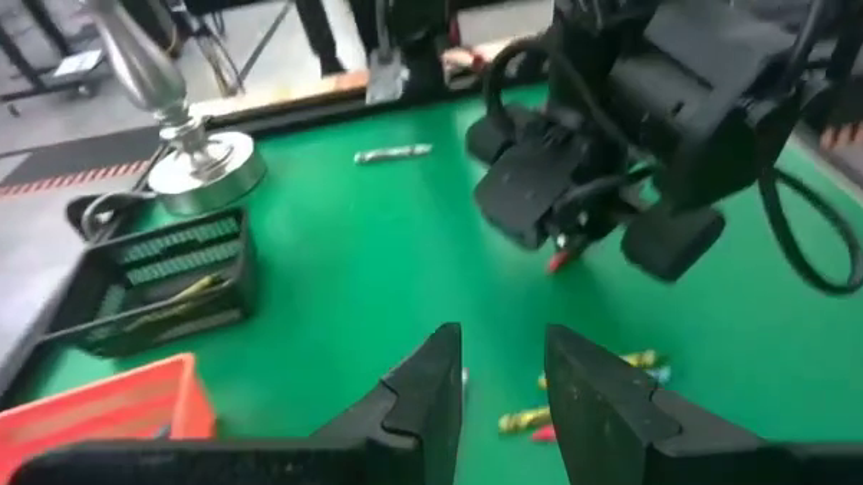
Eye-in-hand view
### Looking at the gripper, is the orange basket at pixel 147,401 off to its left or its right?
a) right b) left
b

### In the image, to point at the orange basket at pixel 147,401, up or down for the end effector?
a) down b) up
a

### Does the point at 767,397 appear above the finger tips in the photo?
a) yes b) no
b

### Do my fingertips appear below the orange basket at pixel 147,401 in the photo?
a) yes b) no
b

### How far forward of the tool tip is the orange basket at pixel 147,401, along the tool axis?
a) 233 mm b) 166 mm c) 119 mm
b

